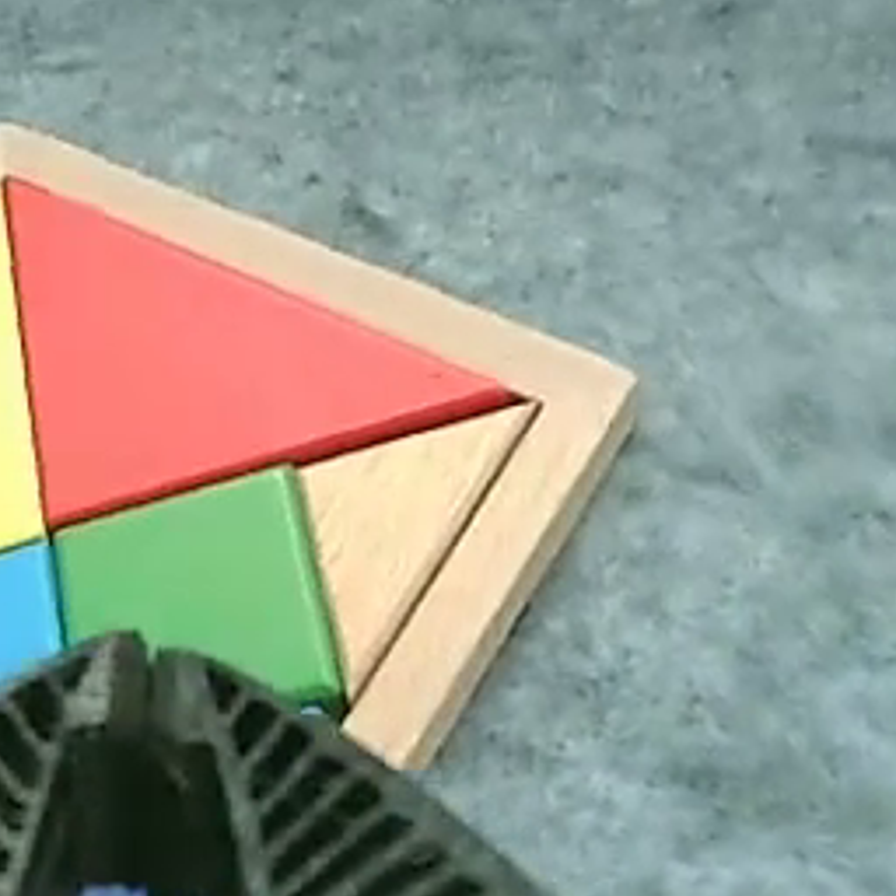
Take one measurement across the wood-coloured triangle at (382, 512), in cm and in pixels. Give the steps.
Real size ≈ 2.3 cm
Edges: (310, 468), (447, 553)
Size in pixels = √((447 − 310)² + (553 − 468)²) = 161 px
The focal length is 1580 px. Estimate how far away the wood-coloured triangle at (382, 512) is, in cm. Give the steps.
Depth = focal length × real size ÷ size in pixels = 1580 × 2.3 ÷ 161 = 22.6 cm
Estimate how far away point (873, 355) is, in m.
0.217
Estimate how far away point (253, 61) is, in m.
0.277
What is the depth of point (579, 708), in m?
0.200
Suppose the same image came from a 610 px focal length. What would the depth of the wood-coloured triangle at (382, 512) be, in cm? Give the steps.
Depth = focal length × real size ÷ size in pixels = 610 × 2.3 ÷ 161 = 8.7 cm
